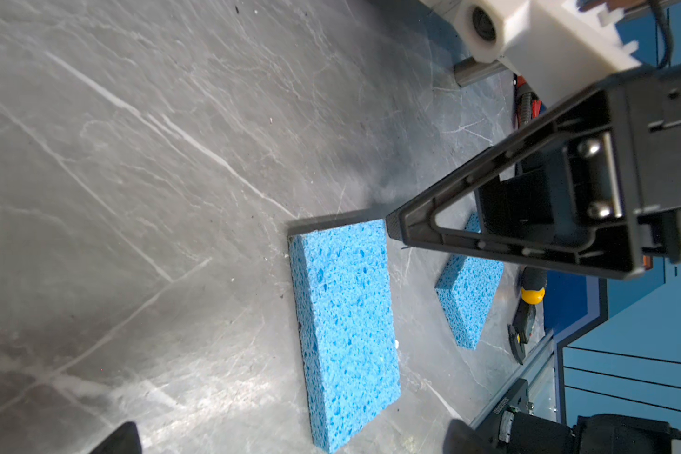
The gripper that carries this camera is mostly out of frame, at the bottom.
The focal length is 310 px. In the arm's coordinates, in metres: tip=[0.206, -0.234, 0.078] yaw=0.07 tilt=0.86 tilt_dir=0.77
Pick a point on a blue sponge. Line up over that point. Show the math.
Blue sponge: at (340, 259)
Spot straight below the gripper: (202, 384)
Offset right in the picture ≈ 0.079 m
Offset up in the picture ≈ 0.056 m
Picture right, in the arm's axes = (cos(yaw), sin(yaw)) = (cos(0.07), sin(0.07)) = (0.998, 0.070)
Picture up, in the arm's axes = (-sin(yaw), cos(yaw)) = (-0.070, 0.998)
Move = offset right × picture right + offset up × picture up = 0.079 × (0.998, 0.070) + 0.056 × (-0.070, 0.998) = (0.075, 0.061) m
New position = tip + move = (0.206, -0.234) + (0.075, 0.061) = (0.281, -0.173) m
Distance to move = √(0.075² + 0.061²) = 0.097 m
Lined up before the move (within 0.02 m)? 0.097 ≥ 0.02, so no
